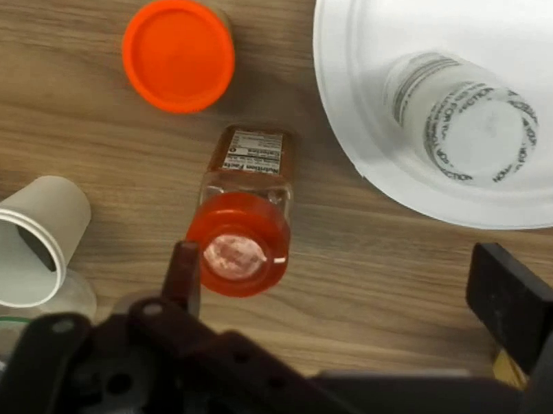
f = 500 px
If a sheet were pulled sideways across the picture so it covered the white cup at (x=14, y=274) before the white bottle at (x=466, y=121), which side would it come from, right or left?
(1) right
(2) left
Answer:
(2) left
Would 'it's to the right of the white cup' be a correct hint for locating the white bottle at (x=466, y=121) in this photo?
(1) no
(2) yes
Answer:
(2) yes
With +z pointing forward from the camera, does the white cup have the greater z coordinate compared with the white bottle at (x=466, y=121)?
(1) no
(2) yes
Answer:
(2) yes
Looking at this photo's reflection in a mirror, which side of the picture is the white plate at (x=551, y=9) on, right or left?
(1) right
(2) left
Answer:
(2) left
Compared with the left side of the image, does the right side show less or more of the white plate at (x=551, y=9)?
(1) less
(2) more
Answer:
(2) more
If each object's y is its pixel distance from the top edge of the image, which is farther from zero, the white cup or the white bottle at (x=466, y=121)?
(1) the white bottle
(2) the white cup
Answer:
(2) the white cup
